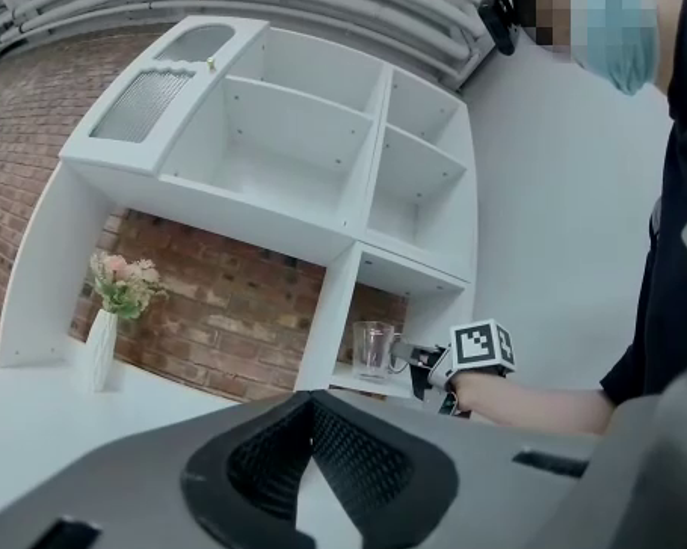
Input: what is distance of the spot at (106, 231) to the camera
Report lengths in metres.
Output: 0.51 m
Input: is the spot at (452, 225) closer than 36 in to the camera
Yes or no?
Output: yes
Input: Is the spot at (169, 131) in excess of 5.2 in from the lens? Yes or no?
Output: yes
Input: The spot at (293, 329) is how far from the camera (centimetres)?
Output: 66 cm
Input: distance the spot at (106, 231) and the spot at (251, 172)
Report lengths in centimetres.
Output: 54 cm
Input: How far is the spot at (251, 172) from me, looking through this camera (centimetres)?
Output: 63 cm
